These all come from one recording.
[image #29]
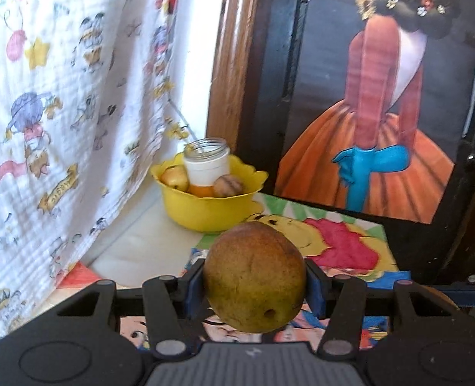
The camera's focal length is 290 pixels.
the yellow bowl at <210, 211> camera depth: 0.479 m
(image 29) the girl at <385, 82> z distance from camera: 0.704 m
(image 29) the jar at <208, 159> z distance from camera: 0.473 m
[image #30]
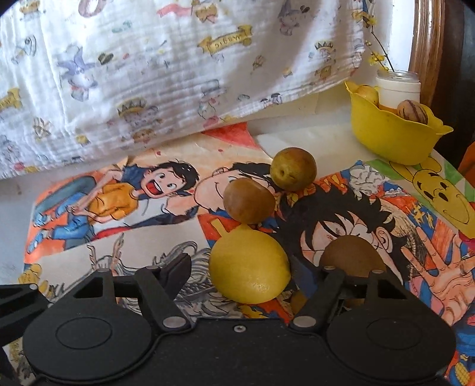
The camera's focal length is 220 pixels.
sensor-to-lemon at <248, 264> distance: 0.140 m
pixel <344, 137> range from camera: 0.366 m
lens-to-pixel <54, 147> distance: 0.206 m
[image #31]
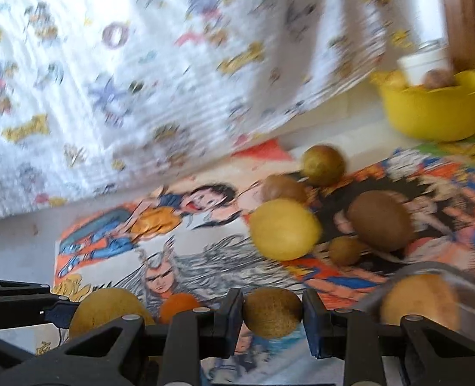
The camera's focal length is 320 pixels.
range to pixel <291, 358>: 0.181 m
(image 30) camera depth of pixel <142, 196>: 0.256 m
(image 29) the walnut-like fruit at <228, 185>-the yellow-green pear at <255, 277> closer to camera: the yellow-green pear
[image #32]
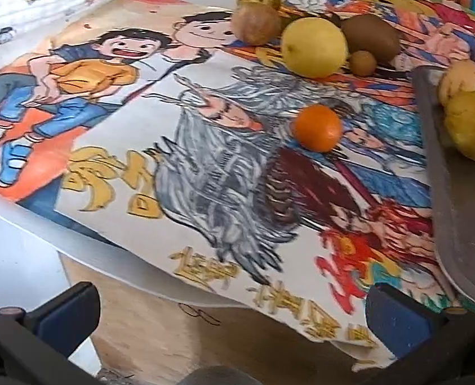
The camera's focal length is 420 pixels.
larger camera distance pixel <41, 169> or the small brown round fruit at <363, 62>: the small brown round fruit at <363, 62>
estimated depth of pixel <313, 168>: 0.257 m
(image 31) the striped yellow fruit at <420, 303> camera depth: 0.153 m
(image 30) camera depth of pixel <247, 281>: 0.140 m
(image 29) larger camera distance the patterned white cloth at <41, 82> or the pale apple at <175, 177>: the pale apple
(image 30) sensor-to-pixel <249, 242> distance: 0.143 m
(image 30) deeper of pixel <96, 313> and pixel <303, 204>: pixel <303, 204>
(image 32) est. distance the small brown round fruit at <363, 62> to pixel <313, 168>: 0.168 m
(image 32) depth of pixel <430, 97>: 0.353 m
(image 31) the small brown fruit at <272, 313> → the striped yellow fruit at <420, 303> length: 0.095 m
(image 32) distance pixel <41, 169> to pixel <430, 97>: 0.329 m
